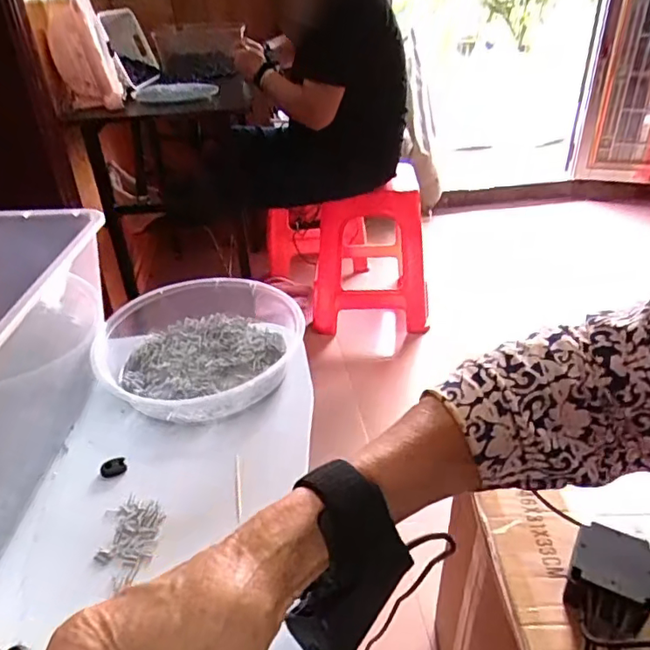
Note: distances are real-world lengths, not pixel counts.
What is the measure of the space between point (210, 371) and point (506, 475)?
0.289m

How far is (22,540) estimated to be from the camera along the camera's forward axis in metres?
0.370

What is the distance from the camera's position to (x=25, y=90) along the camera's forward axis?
1265 millimetres

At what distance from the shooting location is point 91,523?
38.1 centimetres

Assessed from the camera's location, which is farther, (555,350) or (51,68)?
(51,68)

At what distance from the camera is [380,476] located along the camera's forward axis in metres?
0.263

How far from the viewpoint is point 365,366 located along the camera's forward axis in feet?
6.126

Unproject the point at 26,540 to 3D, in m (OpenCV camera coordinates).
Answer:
(-0.202, 0.146, 0.370)

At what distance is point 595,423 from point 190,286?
1.316 feet

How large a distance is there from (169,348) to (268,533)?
13.47 inches

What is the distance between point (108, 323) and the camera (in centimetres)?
52.2

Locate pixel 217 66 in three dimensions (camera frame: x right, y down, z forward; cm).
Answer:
(-37.0, -88.6, 187.5)

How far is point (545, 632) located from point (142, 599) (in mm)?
482

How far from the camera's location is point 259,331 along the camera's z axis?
561mm

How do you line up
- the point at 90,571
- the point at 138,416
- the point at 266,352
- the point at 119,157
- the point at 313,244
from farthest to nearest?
1. the point at 313,244
2. the point at 119,157
3. the point at 266,352
4. the point at 138,416
5. the point at 90,571

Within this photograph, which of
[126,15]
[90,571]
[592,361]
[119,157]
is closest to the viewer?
[592,361]

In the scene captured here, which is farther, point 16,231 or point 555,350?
point 16,231

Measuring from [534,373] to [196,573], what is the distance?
7.84 inches

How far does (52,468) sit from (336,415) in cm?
127.4

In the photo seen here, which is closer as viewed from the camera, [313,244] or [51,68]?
[51,68]

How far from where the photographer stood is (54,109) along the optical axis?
1.340 meters

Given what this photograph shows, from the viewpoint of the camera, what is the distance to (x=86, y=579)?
346mm

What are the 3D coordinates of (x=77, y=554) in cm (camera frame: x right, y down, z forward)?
(-16.4, 15.1, 36.1)
